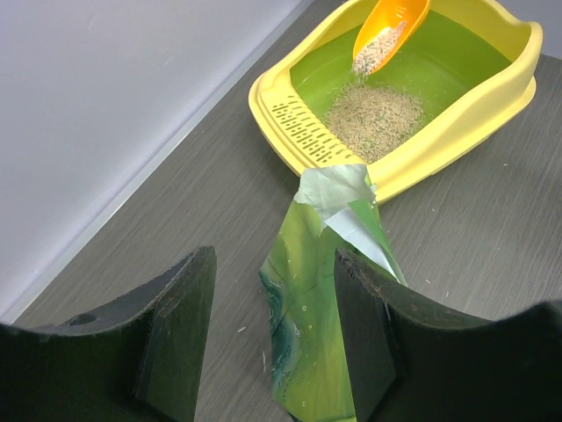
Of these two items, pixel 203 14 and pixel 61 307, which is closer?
pixel 61 307

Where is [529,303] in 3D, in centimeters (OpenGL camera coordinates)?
(30.5, -11.2, -42.0)

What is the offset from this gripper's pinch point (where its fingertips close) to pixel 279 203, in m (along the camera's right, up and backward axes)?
(0.000, 0.032, -0.374)

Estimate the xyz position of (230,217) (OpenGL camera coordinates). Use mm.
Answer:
(-78, -7, -522)

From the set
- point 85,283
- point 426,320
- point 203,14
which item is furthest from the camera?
point 203,14

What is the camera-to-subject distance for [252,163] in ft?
1.838

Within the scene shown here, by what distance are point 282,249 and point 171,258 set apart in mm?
265

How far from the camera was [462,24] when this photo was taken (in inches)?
20.03

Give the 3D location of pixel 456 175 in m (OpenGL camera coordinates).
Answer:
(0.258, 0.056, -0.508)

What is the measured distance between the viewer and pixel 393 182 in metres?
0.414

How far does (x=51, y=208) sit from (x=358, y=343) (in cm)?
53.9

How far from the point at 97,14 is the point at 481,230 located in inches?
22.51

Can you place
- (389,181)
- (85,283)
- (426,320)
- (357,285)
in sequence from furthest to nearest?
(85,283) → (389,181) → (357,285) → (426,320)

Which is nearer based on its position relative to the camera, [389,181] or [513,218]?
[389,181]

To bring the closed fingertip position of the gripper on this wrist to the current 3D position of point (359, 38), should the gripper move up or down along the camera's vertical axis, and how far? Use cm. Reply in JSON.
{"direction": "up", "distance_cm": 24.0}

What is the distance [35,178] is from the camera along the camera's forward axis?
460mm

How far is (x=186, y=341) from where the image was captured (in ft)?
0.339

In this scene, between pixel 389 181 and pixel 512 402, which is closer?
pixel 512 402

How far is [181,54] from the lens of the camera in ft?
1.823

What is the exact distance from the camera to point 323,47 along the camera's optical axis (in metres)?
0.537

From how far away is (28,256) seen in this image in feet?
1.672

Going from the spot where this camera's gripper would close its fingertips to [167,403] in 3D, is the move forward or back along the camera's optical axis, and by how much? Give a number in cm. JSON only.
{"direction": "back", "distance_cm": 6.3}

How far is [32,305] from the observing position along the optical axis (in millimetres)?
496

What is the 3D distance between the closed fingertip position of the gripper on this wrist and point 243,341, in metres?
0.331

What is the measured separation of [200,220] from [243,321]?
167mm

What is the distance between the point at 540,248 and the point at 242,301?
399mm

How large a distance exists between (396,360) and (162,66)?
22.61 inches
